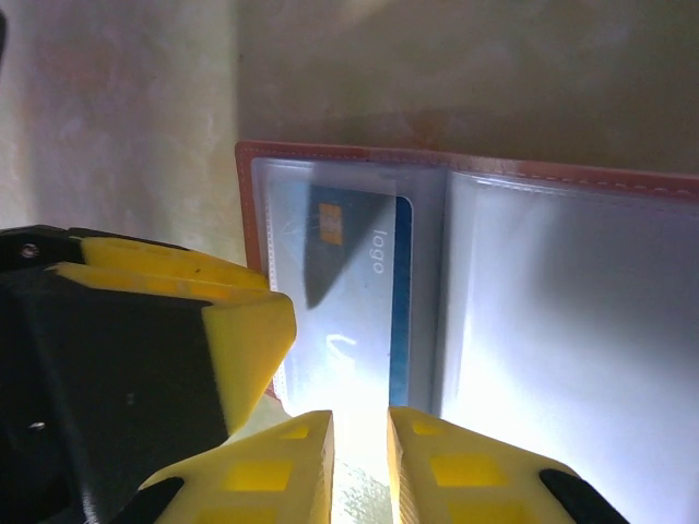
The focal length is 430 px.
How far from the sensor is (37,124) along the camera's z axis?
9.41 inches

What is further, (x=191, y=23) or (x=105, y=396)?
(x=191, y=23)

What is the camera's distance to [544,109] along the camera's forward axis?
0.097m

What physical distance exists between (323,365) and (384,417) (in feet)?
0.084

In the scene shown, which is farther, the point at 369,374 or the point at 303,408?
the point at 303,408

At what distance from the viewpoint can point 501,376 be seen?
0.108 metres

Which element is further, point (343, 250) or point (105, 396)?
point (343, 250)

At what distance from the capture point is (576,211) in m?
0.089

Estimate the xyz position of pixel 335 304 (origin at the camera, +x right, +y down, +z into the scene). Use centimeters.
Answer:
(-0.5, 1.2, 12.8)

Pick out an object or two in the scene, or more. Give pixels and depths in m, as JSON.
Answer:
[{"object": "teal credit card", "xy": [360, 285], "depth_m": 0.120}]

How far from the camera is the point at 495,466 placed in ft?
0.221

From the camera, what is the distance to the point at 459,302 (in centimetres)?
10.9

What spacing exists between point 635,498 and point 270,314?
3.87 inches

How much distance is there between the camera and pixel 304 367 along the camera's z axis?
5.72 inches

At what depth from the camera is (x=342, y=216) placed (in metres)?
0.119

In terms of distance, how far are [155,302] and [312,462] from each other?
0.169 feet

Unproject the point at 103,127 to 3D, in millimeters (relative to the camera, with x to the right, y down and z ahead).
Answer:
(-120, -65, 203)

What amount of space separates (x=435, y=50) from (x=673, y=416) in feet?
0.325
